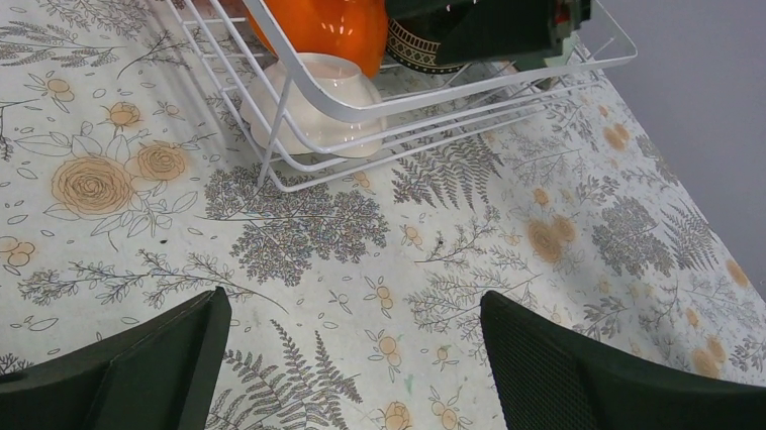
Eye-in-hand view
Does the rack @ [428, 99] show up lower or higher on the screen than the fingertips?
higher
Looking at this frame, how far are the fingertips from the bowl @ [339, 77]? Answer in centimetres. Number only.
15.9
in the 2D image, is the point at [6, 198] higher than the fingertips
yes
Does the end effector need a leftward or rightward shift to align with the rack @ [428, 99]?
right
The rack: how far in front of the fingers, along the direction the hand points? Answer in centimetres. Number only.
12.1
